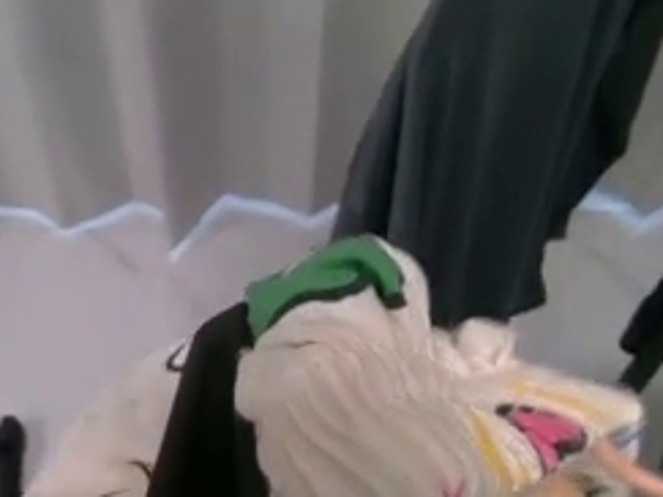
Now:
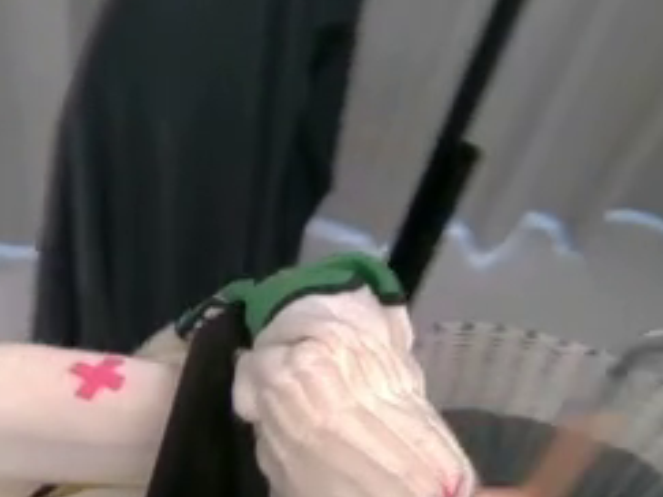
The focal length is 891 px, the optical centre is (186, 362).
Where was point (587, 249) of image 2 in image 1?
out of view
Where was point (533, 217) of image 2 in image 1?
out of view
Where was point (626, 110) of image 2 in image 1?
out of view
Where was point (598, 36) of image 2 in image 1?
out of view
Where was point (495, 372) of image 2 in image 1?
out of view
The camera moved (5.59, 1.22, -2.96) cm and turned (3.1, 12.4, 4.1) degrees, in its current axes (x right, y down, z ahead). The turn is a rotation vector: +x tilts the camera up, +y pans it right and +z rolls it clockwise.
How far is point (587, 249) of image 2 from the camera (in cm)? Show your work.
In image 1: out of view, so can't triangulate
Depth ≈ 176.4 cm
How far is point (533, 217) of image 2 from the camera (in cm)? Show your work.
In image 1: out of view, so can't triangulate
Depth ≈ 173.8 cm
